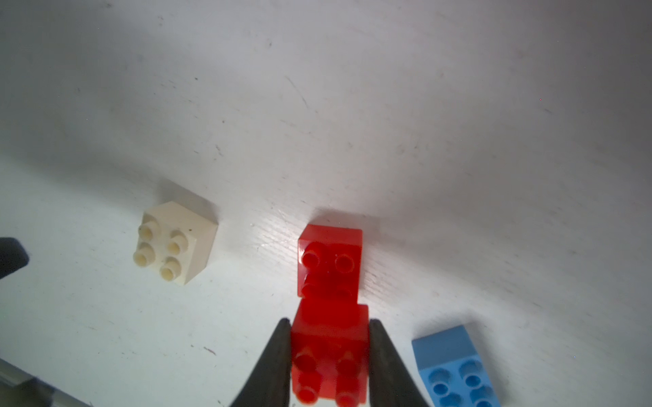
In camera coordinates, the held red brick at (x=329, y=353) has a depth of 81 millimetres.
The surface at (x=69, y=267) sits 155 millimetres from the camera.
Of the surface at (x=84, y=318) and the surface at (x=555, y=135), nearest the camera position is the surface at (x=555, y=135).
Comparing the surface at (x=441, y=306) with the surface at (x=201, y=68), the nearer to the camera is the surface at (x=201, y=68).
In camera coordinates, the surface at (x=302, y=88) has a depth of 109 millimetres.
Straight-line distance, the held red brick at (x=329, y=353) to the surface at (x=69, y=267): 190 millimetres.
